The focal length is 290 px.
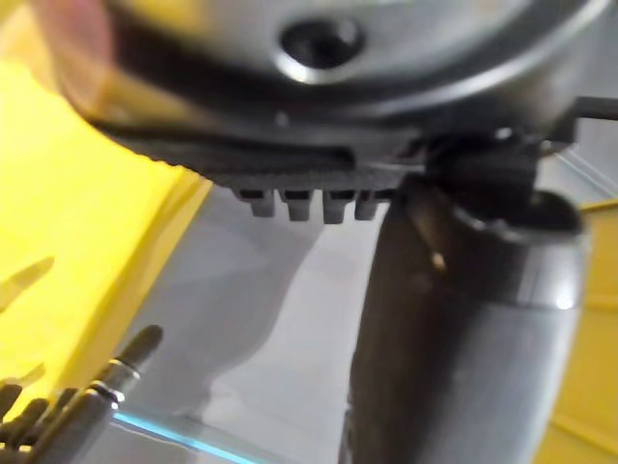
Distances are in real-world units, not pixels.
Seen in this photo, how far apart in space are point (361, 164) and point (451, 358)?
0.04 metres

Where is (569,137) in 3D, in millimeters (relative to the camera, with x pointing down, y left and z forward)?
(-20, -43, 51)

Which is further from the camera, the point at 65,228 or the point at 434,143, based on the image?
the point at 65,228

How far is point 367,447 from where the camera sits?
7.4 cm

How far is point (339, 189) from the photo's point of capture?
7.5 centimetres

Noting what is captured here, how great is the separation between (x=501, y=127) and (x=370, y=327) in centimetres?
4.8

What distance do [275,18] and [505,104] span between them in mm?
36

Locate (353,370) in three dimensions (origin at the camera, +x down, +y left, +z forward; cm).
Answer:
(3.2, -0.8, 7.9)

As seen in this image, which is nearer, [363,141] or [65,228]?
[363,141]

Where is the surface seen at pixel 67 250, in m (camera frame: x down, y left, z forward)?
(-0.001, 0.224, 0.252)

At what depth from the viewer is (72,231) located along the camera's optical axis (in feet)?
0.81

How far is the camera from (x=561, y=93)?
4.4 centimetres

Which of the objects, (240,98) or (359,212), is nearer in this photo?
(240,98)

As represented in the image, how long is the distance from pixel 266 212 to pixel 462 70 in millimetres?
88

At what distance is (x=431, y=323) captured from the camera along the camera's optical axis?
53mm

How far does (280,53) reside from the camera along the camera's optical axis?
41 millimetres

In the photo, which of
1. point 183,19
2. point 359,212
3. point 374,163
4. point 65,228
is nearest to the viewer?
point 183,19

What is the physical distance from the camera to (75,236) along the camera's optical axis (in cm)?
25.3

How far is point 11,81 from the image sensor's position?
0.447 ft

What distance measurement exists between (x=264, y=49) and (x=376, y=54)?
0.62 inches

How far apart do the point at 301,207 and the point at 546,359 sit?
84mm

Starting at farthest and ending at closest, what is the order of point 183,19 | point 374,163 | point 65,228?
1. point 65,228
2. point 374,163
3. point 183,19

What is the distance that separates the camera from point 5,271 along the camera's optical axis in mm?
189
